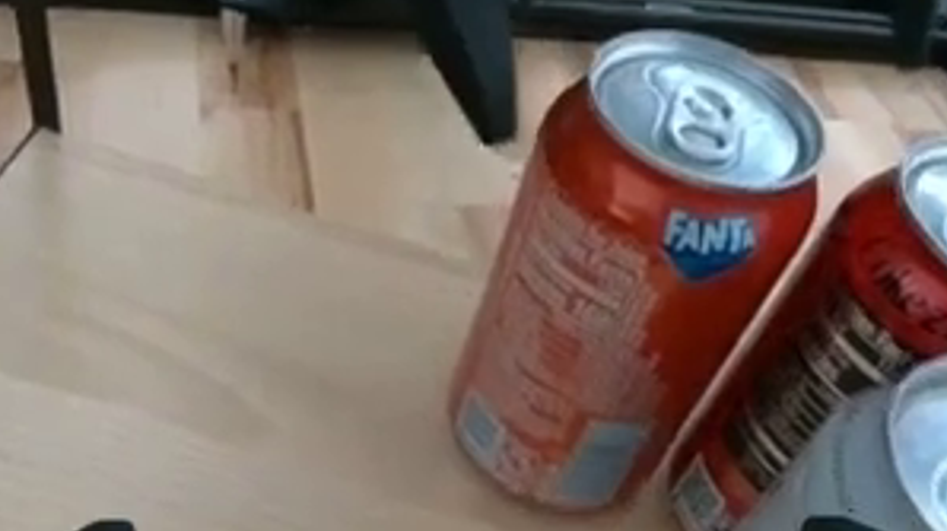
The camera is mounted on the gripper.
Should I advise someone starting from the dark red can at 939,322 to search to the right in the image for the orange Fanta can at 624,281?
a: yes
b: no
b

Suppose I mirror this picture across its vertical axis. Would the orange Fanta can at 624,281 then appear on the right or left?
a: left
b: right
a

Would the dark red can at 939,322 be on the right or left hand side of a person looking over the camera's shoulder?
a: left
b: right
b

